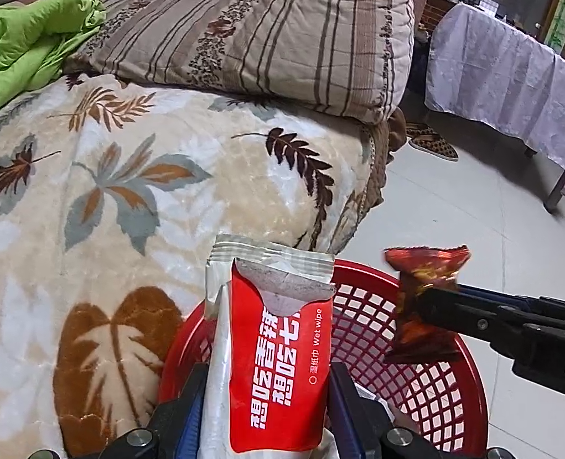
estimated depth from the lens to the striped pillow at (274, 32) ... 43.2 centimetres
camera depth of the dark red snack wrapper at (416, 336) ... 15.8 centimetres
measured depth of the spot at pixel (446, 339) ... 15.3 centimetres
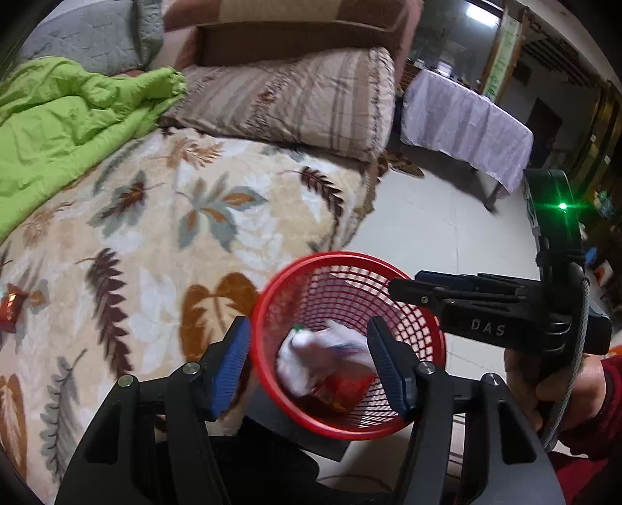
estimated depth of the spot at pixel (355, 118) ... 40.3 centimetres
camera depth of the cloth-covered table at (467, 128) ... 121.4 centimetres
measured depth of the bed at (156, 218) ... 28.1 centimetres
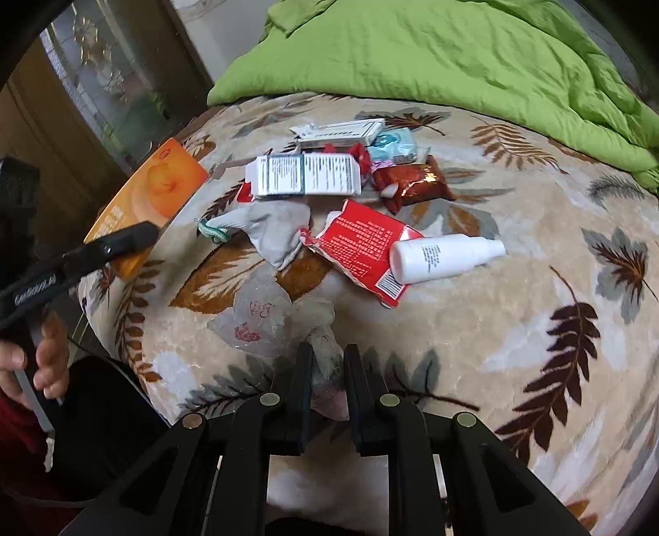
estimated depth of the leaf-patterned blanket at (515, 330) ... 13.6 centimetres
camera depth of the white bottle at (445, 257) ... 15.5 centimetres
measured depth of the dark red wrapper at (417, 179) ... 20.2 centimetres
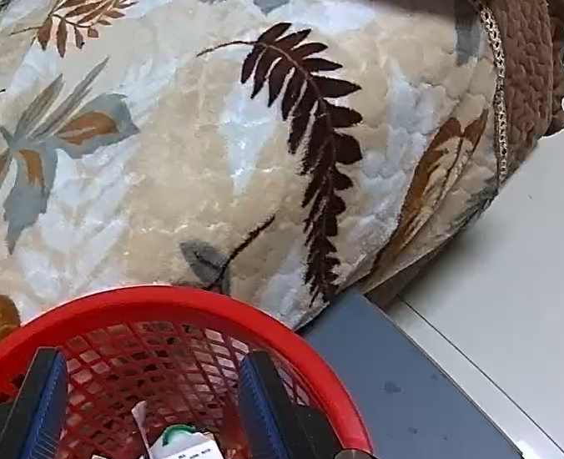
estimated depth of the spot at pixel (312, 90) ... 30.6 centimetres
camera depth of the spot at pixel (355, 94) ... 30.5 centimetres
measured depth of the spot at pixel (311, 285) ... 33.8 centimetres
